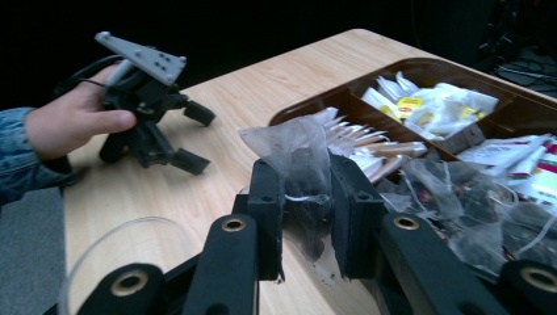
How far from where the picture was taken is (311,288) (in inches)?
9.25

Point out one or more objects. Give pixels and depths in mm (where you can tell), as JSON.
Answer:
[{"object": "drinking glass", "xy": [118, 242]}, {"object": "wooden stirrers", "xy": [375, 143], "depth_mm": 289}]

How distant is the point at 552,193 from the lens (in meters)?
0.228

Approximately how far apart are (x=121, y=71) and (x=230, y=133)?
155mm

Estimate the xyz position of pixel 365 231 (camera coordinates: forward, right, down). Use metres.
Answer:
(0.076, 0.024, 0.020)

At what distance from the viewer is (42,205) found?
1.380 metres

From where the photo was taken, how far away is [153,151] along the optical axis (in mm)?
296

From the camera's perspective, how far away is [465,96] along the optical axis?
1.070ft

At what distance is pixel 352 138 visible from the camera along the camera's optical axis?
1.012 feet

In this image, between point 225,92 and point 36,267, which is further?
point 36,267

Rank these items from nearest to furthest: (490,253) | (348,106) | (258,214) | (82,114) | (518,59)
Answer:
(258,214) < (490,253) < (82,114) < (348,106) < (518,59)

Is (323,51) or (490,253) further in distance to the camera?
(323,51)

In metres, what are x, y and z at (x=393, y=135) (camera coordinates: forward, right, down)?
(0.299, 0.121, -0.023)

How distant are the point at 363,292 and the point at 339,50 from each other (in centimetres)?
45.3

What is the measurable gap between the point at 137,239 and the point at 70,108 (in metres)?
0.148

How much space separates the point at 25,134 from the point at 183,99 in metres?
0.167

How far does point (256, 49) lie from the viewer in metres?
1.280

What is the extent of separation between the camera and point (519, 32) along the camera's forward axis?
5.351ft
